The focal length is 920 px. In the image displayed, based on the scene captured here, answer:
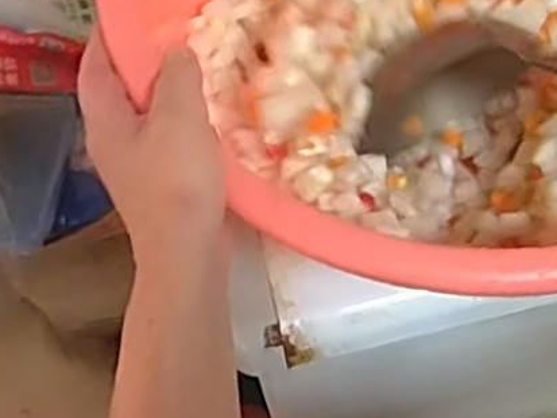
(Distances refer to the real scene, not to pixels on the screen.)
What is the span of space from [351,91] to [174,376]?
0.670ft

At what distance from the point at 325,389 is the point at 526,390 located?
313 millimetres

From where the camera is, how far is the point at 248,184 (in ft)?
1.488

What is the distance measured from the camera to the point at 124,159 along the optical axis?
454 millimetres

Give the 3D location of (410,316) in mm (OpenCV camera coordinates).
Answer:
(88, 71, 607)

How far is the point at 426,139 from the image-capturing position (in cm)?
63.2

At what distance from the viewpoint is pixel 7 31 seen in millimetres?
951

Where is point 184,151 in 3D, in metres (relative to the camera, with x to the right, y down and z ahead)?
(-0.045, -0.027, 0.443)

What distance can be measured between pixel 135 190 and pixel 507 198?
0.828 ft

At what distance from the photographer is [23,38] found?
955 mm

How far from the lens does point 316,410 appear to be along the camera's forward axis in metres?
1.466

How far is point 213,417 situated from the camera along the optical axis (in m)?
0.439

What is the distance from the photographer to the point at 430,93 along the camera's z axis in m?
0.600

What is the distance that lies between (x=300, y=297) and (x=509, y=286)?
7.80 inches

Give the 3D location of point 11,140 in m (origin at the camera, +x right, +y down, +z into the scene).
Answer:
(-0.281, -0.071, 0.985)

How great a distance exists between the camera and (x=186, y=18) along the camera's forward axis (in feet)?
2.071

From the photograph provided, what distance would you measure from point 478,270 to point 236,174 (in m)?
0.126

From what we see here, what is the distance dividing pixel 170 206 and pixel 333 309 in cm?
20.6
